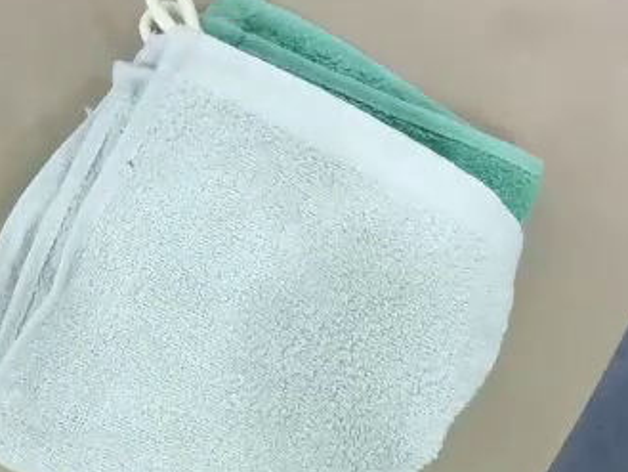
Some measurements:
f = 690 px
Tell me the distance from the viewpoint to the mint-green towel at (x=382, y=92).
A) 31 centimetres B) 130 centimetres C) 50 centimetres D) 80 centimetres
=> A) 31 centimetres
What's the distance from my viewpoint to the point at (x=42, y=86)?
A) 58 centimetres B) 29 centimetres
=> B) 29 centimetres
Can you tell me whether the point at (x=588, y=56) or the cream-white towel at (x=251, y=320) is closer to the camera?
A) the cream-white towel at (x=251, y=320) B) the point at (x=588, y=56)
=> A) the cream-white towel at (x=251, y=320)
